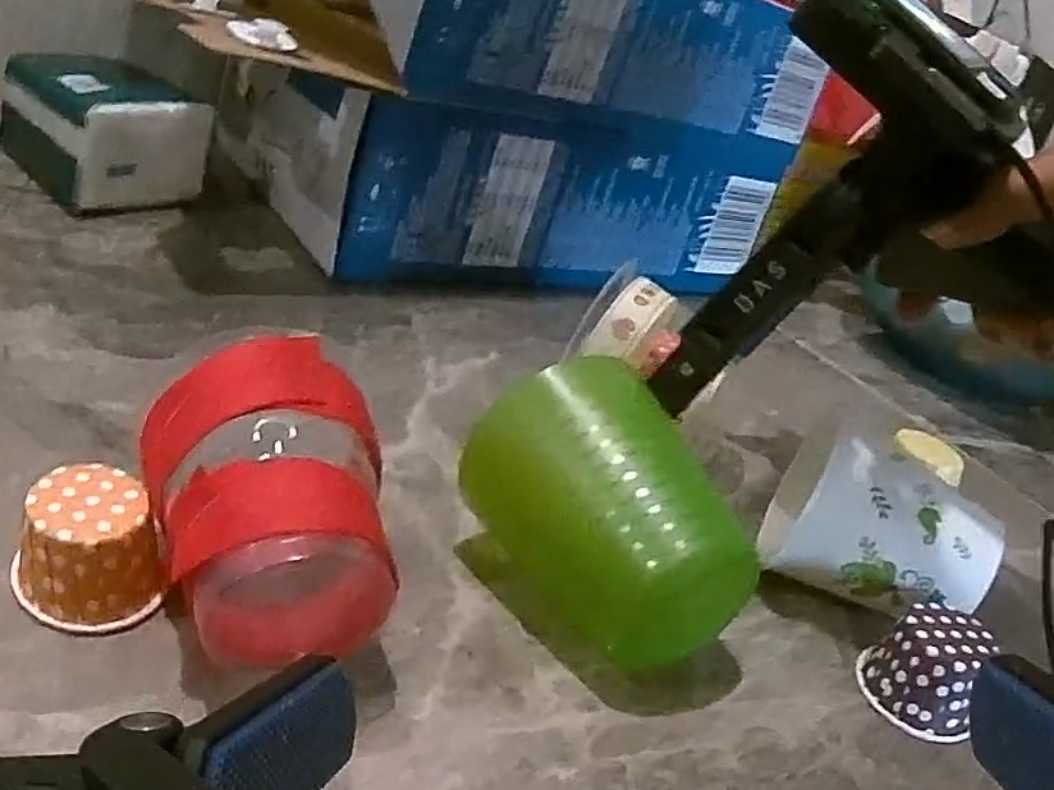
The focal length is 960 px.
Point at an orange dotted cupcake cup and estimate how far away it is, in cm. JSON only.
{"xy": [87, 568], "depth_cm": 21.4}
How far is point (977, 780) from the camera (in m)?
0.294
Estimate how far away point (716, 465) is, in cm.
42.7
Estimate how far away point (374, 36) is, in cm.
42.9
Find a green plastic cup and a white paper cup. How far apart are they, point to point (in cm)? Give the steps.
Green plastic cup: pixel (578, 469), depth: about 27.6 cm
White paper cup: pixel (862, 522), depth: about 33.3 cm
Difference across the image: about 9.7 cm
Depth difference = 33.3 - 27.6 = 5.7 cm
Total distance = sqrt(difference across the image^2 + depth difference^2) = sqrt(9.7^2 + 5.7^2) = 11.3 cm
